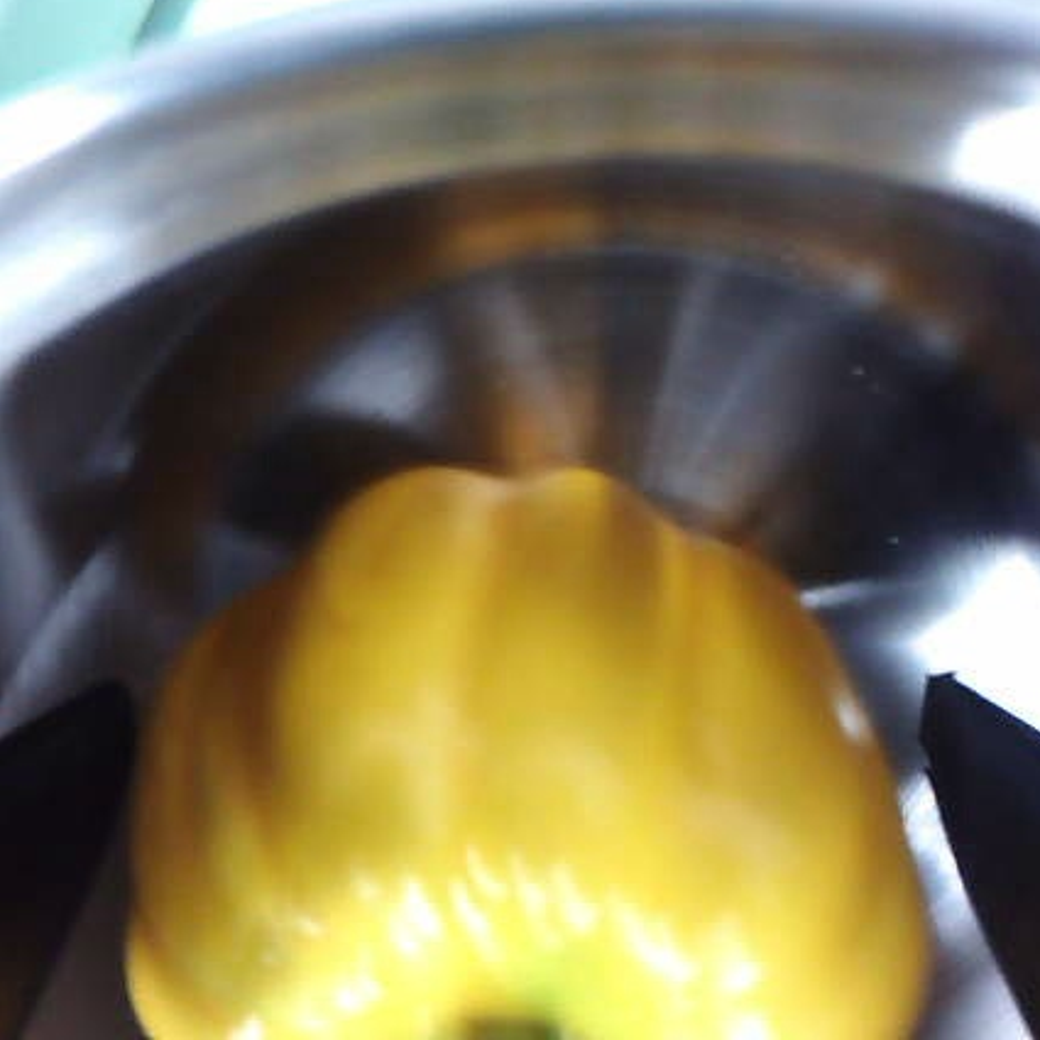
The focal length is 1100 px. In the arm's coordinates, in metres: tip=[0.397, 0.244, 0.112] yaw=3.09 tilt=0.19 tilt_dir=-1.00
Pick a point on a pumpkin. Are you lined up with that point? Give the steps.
Pumpkin: at (532, 772)
Where the gripper would land: (535, 714)
Offset right in the image ≈ 0.002 m
Offset up in the image ≈ 0.008 m (measured in the arm's xy plane; from this camera angle, the point appears below the landing spot)
Image right, in the arm's axes = (cos(yaw), sin(yaw)) = (cos(3.09), sin(3.09)) = (-0.999, 0.052)
Image up, in the arm's axes = (-sin(yaw), cos(yaw)) = (-0.052, -0.999)
Move = offset right · image right + offset up · image up = 0.002 · (-0.999, 0.052) + 0.008 · (-0.052, -0.999) = (-0.002, -0.008) m
New position = tip + move = (0.397, 0.244) + (-0.002, -0.008) = (0.395, 0.236) m
Distance to move = √((-0.002)² + (-0.008)²) = 0.008 m
Lined up (within 0.02 m)? 0.008 < 0.02, so yes
